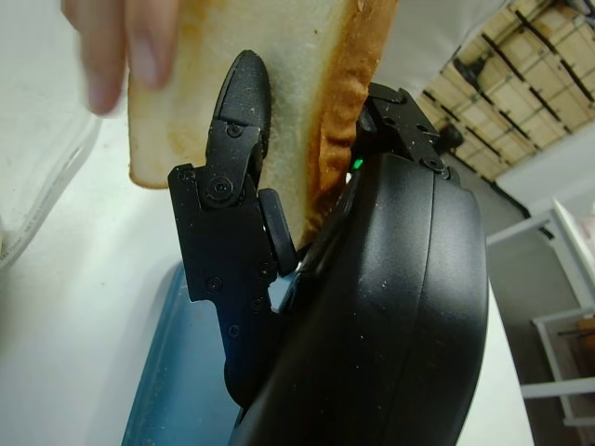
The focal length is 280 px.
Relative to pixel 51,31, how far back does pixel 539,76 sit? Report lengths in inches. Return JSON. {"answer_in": 78.6}
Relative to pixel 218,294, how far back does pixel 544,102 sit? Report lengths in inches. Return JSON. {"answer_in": 91.9}
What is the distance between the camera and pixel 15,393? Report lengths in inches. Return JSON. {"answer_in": 5.7}
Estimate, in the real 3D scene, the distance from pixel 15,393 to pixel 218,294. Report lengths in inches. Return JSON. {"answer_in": 6.6}
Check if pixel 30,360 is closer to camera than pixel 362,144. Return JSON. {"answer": false}
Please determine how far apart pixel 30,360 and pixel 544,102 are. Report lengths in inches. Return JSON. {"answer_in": 136.8}
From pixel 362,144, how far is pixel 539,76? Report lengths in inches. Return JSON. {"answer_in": 127.1}
